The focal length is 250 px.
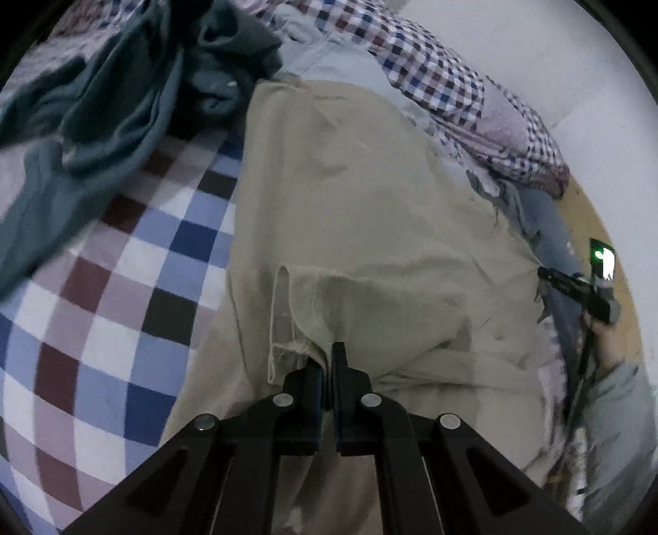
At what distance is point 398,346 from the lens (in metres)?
0.154

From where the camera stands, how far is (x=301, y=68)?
20.4 cm

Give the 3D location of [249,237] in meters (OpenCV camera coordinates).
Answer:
(-0.041, -0.026, 0.133)

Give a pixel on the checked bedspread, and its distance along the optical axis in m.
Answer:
(123, 296), 0.097 m

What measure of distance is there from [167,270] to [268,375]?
78 mm

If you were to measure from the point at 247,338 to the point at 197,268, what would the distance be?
5.0 cm

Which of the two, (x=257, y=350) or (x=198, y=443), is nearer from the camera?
(x=198, y=443)

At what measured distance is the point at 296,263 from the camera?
0.463 feet

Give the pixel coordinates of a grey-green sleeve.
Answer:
(617, 411)

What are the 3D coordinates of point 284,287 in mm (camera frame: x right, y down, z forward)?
(-20, 1, 129)

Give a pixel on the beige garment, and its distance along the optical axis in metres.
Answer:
(370,205), 0.180 metres

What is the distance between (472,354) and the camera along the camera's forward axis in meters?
0.193

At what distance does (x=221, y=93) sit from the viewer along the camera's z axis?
135 millimetres

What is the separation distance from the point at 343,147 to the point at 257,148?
66 millimetres

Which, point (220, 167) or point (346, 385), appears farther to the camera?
point (220, 167)

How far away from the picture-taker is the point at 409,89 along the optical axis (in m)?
0.479

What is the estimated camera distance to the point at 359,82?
215 millimetres

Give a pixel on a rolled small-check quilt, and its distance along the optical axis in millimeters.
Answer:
(452, 90), 469 millimeters

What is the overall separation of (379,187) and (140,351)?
193 millimetres

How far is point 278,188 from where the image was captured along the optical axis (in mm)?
147

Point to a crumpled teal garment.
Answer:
(103, 103)

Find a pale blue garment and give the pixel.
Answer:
[329,61]

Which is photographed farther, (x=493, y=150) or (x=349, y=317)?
(x=493, y=150)
